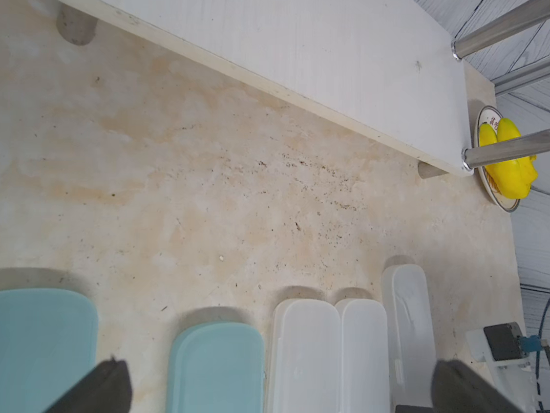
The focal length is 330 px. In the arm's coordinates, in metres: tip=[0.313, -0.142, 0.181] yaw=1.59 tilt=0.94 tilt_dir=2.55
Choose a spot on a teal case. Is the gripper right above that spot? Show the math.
Teal case: at (9, 361)
Spot straight below the gripper: (120, 316)
Offset right in the image ≈ -0.057 m
Offset up in the image ≈ -0.016 m
Image right, in the arm's axes = (cos(yaw), sin(yaw)) = (cos(1.59), sin(1.59)) = (-0.019, 1.000)
Image up, in the arm's axes = (-sin(yaw), cos(yaw)) = (-1.000, -0.019)
Move = offset right × image right + offset up × image up = -0.057 × (-0.019, 1.000) + (-0.016) × (-1.000, -0.019) = (0.017, -0.057) m
Target = tip + move = (0.313, -0.142) + (0.017, -0.057) = (0.330, -0.199) m
Distance to move = √(0.017² + (-0.057)²) = 0.059 m
Lined up (within 0.02 m)? 0.059 ≥ 0.02, so no
